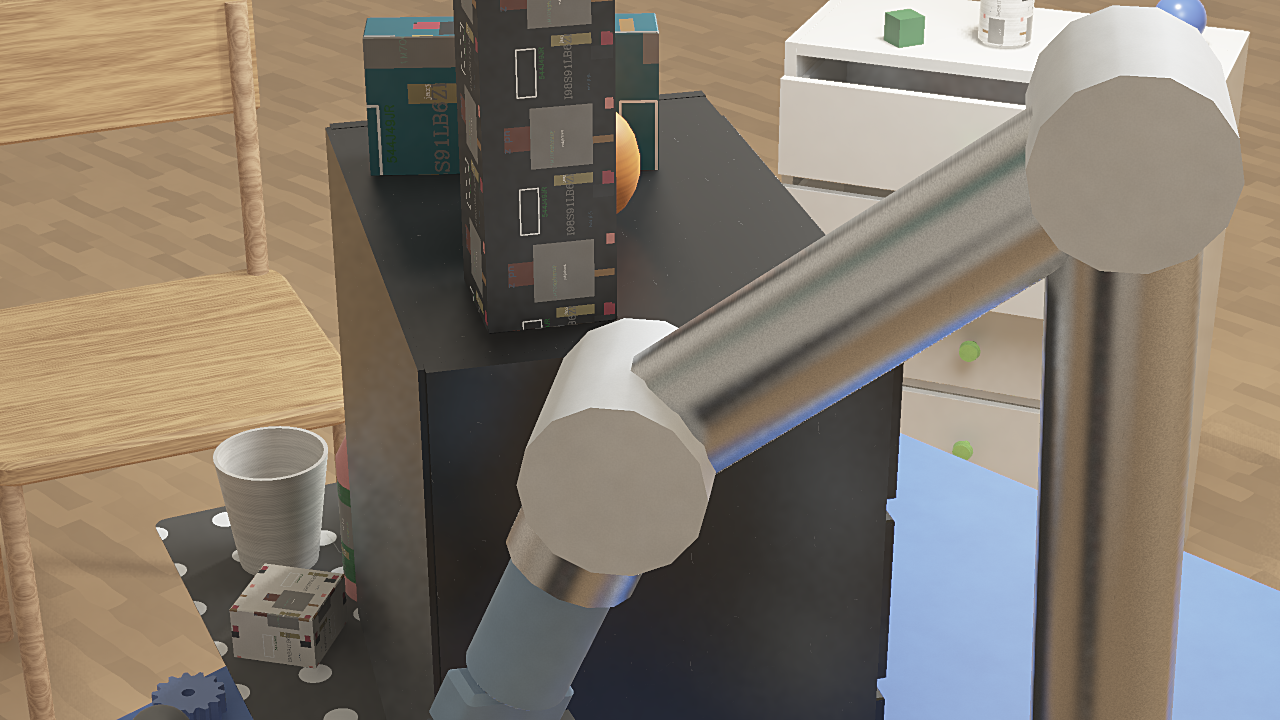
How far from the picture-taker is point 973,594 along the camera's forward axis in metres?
1.62

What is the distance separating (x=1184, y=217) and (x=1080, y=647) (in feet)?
0.70

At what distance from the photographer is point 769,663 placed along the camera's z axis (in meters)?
1.24

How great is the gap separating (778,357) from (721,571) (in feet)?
0.97

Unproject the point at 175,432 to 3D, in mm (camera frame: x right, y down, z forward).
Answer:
(-516, 81, 2485)

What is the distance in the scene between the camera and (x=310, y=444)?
5.416 ft

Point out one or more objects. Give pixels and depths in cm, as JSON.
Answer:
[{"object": "box", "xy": [289, 615], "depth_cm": 151.7}, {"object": "gear", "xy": [193, 696], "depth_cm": 147.6}]

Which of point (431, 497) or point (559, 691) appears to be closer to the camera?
point (559, 691)

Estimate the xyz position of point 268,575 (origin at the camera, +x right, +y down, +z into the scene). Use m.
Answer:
(-0.260, 0.151, 1.563)

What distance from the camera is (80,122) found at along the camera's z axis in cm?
270.5

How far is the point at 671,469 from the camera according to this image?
0.95 m

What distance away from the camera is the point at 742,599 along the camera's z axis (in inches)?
48.07

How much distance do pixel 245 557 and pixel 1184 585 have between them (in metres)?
0.69

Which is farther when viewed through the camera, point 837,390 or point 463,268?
point 463,268

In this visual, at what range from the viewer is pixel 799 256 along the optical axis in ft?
3.12

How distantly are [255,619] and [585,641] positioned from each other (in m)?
0.54

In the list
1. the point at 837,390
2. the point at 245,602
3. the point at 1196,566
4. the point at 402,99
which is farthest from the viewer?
the point at 1196,566

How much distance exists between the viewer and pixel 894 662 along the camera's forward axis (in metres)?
1.54
